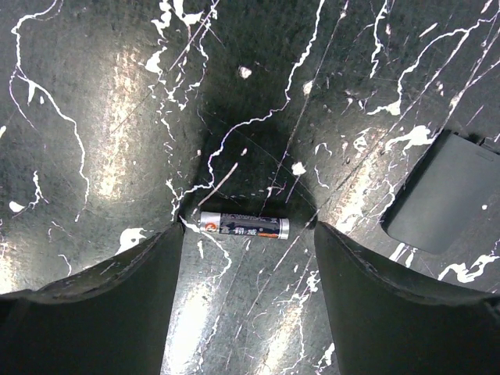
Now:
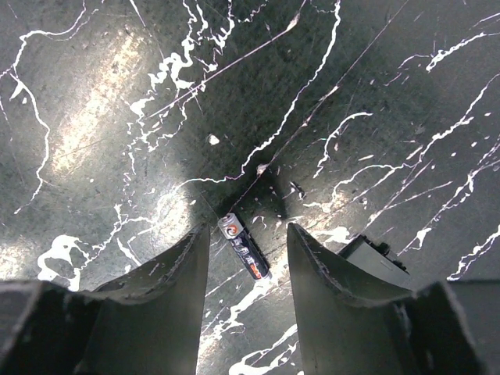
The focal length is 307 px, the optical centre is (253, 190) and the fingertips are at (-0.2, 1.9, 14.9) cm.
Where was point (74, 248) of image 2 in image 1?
[142, 238]
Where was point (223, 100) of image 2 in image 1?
[241, 21]
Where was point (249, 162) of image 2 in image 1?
[292, 85]
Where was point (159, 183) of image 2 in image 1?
[203, 142]
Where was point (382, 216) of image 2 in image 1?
[466, 97]
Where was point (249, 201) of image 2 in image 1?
[305, 129]
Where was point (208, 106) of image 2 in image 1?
[228, 34]
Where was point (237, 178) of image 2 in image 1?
[284, 107]
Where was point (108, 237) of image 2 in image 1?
[170, 217]
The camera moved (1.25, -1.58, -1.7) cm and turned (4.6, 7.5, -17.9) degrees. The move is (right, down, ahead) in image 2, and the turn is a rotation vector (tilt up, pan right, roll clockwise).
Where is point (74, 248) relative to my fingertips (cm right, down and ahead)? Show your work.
In image 1: (142, 238)
Lens distortion: small
Corrected for the turn = (142, 238) rotated by (-4.6, -7.5, 17.9) degrees = (79, 221)
Disparity in y = 221 - 248 = -27 px
Pixels from centre = 221 - 190 = 31 px
Depth = (focal length * move down - pixels from centre * move ahead) / disparity = (307 * (-1.58) - 31 * (-1.7)) / (-27) = (-485.06 - (-52.7)) / (-27) = -432.36 / (-27) = 16.0 cm
Right of the camera = (x - centre x) * depth / focal length = (74 - 253) * 16.0 / 307 = -9.3 cm
Down from the camera = (y - centre y) * depth / focal length = (248 - 190) * 16.0 / 307 = 3.0 cm
From the fingertips = (right, down, depth) - fingertips = (-9.3, 3.0, 16.0) - (-0.2, 1.9, 14.9) = (-9.1, 1.1, 1.1) cm
Would the fingertips close on that exact spot? no
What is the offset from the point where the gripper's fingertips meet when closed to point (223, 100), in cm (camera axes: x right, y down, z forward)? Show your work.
In image 1: (241, 21)
Lens distortion: small
Corrected for the turn = (241, 21) rotated by (-4.6, -7.5, 17.9) degrees = (249, 49)
Disparity in y = 49 - 100 = -51 px
Pixels from centre = 49 - 190 = -141 px
Depth = (focal length * move down - pixels from centre * move ahead) / disparity = (307 * (-1.58) - (-141) * (-1.7)) / (-51) = (-485.06 - 239.7) / (-51) = -724.76 / (-51) = 14.2 cm
Right of the camera = (x - centre x) * depth / focal length = (223 - 253) * 14.2 / 307 = -1.4 cm
Down from the camera = (y - centre y) * depth / focal length = (100 - 190) * 14.2 / 307 = -4.2 cm
From the fingertips = (right, down, depth) - fingertips = (-1.4, -4.2, 14.2) - (-0.2, 1.9, 14.9) = (-1.2, -6.1, -0.7) cm
Would the fingertips close on that exact spot? no
